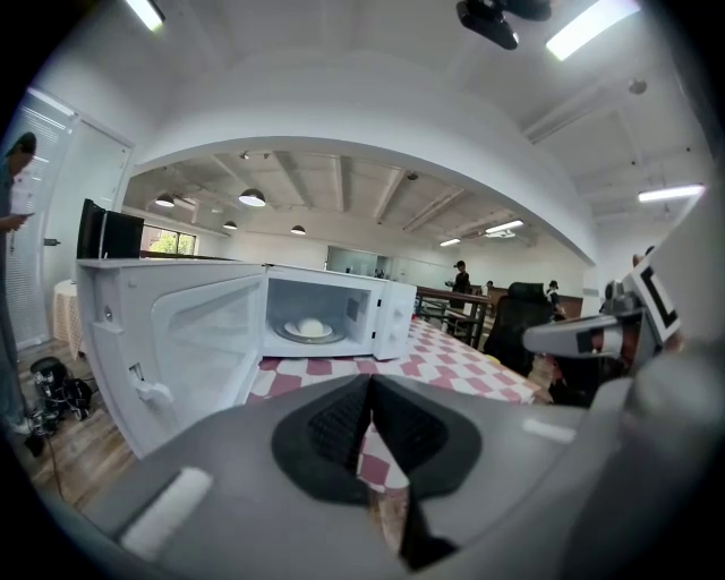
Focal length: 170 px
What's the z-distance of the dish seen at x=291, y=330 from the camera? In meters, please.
0.48

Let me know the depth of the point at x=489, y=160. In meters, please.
1.31

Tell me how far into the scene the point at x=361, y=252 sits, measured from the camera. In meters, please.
5.16

